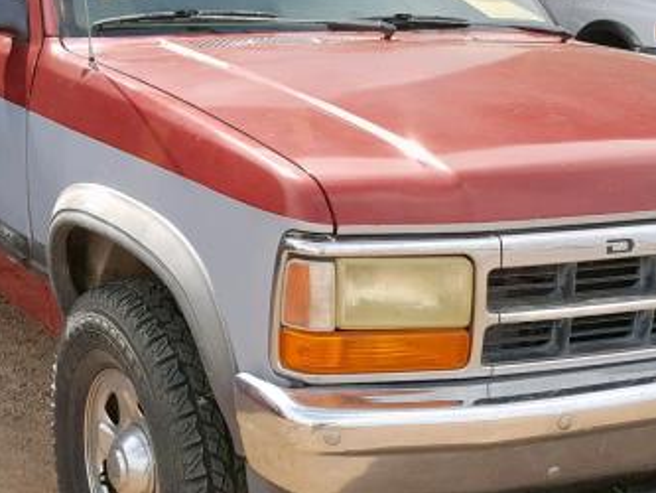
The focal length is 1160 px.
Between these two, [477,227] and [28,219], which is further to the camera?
[28,219]

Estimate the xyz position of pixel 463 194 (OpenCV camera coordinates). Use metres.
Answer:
(0.24, -0.09, 2.06)

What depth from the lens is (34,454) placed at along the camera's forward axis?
3.70m

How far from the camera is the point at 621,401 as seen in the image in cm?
216

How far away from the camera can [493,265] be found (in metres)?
2.06

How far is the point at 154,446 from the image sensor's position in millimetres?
2426

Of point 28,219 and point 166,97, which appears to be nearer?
point 166,97

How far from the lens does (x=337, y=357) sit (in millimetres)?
2061

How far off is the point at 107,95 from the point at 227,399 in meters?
0.83

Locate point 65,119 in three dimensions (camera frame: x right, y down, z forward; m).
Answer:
(-0.64, -0.31, 2.83)

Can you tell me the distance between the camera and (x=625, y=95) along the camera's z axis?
107 inches

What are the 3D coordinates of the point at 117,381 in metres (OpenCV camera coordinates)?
(-0.49, 0.31, 2.68)

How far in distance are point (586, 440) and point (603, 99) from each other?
0.87 m

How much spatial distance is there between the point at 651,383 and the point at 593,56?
1417 millimetres

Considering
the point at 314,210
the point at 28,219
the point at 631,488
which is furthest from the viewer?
the point at 28,219

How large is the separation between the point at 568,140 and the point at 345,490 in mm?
804

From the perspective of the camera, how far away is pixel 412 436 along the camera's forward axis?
2.03m

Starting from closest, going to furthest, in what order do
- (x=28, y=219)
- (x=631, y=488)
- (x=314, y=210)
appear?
1. (x=314, y=210)
2. (x=631, y=488)
3. (x=28, y=219)

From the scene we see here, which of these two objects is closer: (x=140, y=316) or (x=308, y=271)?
(x=308, y=271)

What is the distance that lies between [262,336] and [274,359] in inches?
1.9

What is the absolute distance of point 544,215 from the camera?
6.91 feet

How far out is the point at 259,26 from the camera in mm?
3184

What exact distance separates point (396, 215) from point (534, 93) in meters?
0.78
